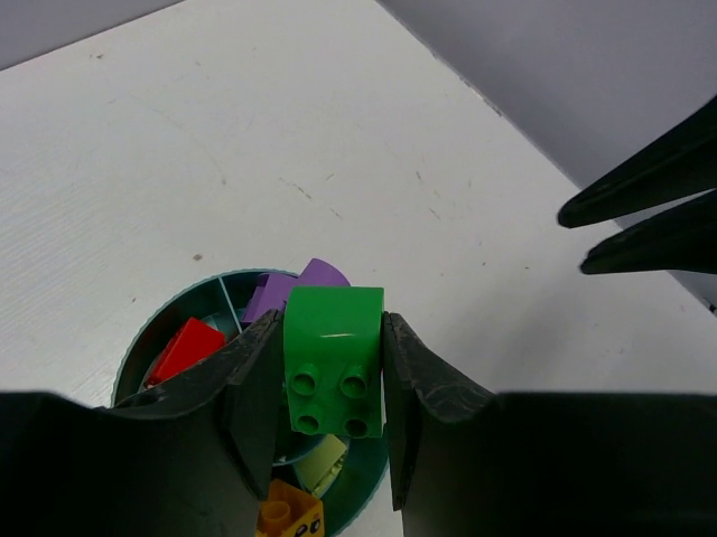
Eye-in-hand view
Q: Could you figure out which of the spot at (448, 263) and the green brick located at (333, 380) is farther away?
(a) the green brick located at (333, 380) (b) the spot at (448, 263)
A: b
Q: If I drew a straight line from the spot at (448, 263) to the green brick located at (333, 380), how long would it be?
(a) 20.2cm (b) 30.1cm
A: b
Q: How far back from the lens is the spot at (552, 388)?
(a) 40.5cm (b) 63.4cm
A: a
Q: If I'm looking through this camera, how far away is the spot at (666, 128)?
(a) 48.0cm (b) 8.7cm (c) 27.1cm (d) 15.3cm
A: a
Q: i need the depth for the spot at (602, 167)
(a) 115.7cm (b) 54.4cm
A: b
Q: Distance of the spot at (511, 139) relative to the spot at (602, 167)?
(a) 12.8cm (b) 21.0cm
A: a
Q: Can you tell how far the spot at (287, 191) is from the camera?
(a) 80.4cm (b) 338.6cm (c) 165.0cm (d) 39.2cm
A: d
